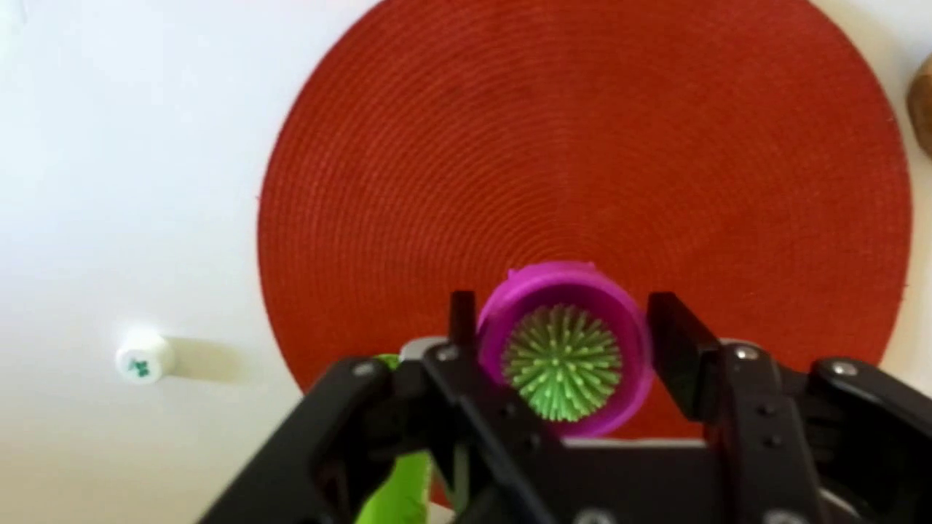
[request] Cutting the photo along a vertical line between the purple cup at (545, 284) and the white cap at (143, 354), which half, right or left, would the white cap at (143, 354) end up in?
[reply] left
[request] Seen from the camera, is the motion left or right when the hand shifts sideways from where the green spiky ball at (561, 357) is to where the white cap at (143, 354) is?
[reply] left
